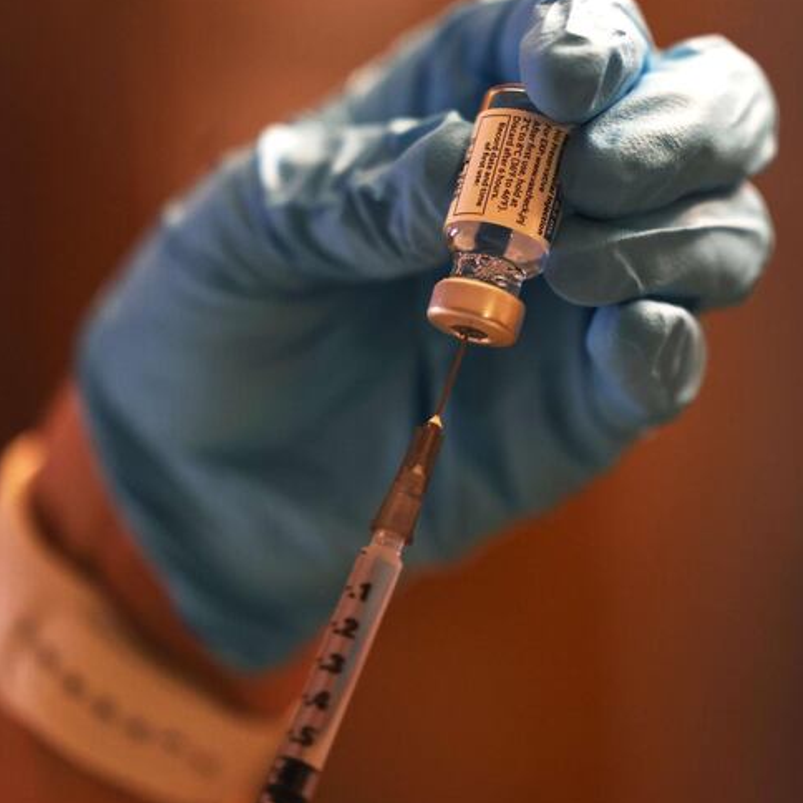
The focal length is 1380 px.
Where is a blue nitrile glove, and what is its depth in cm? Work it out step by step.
Position in the image: (347, 277)
Edge pixels: (128, 526), (745, 58)
Size in pixels = √((745 - 128)² + (526 - 58)²) = 774 px
True size ≈ 13.3 cm
Distance from the camera = focal length · true size / size in pixels = 1380 · 13.3 / 774 = 23.7 cm
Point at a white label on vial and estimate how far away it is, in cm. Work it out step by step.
Position in the image: (511, 173)
Edge pixels: (501, 224), (523, 110)
Size in pixels = √((523 - 501)² + (224 - 110)²) = 116 px
True size ≈ 1.5 cm
Distance from the camera = focal length · true size / size in pixels = 1380 · 1.5 / 116 = 17.8 cm
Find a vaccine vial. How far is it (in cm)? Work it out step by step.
Position in the image: (500, 219)
Edge pixels: (473, 342), (523, 87)
Size in pixels = √((523 - 473)² + (342 - 87)²) = 260 px
True size ≈ 3.3 cm
Distance from the camera = focal length · true size / size in pixels = 1380 · 3.3 / 260 = 17.5 cm
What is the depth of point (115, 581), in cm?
25.9
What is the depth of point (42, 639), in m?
0.247
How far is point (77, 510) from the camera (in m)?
0.264
